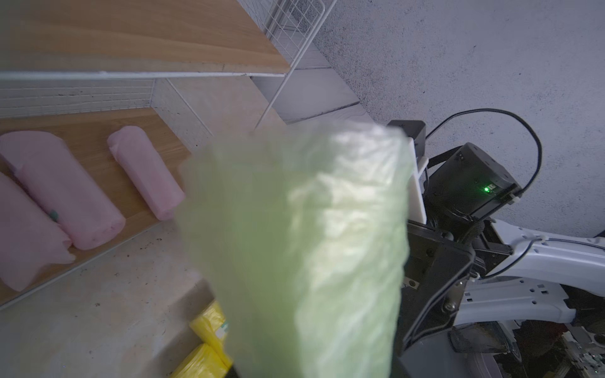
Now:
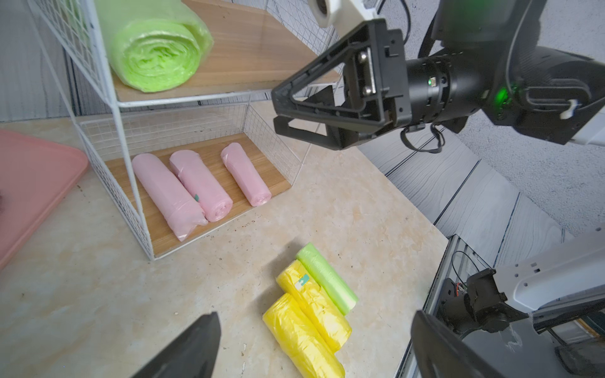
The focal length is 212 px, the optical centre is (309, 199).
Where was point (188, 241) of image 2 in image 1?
[36, 287]
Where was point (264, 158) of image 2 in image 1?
[181, 149]
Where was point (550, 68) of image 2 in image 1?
moved
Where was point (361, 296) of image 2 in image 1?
hidden
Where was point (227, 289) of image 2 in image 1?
[108, 351]
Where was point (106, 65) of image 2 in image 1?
out of view
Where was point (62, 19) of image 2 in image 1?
out of view
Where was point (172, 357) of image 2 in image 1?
on the gripper
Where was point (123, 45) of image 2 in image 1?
out of view
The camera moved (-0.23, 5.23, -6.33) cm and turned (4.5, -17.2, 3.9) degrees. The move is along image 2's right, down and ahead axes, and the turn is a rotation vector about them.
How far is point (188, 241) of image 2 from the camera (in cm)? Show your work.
In image 1: (36, 287)
Lens distortion: small, but non-square pixels can throw off triangulation
Depth ≈ 33.6 cm
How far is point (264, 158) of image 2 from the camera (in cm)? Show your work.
In image 1: (181, 149)
Lens distortion: small
Without the rotation = (181, 149) rotated by (-4.5, 17.2, -3.9) degrees = (255, 177)
Disparity in y = 177 - 158 = 19 px
Pixels from centre = 177 - 199 = -22 px
Depth = (focal length × move down - pixels from centre × move ahead) / disparity = (212 × 5.23 - (-22) × (-6.33)) / 19 = (1108.76 - 139.26) / 19 = 969.5 / 19 = 51.0 cm
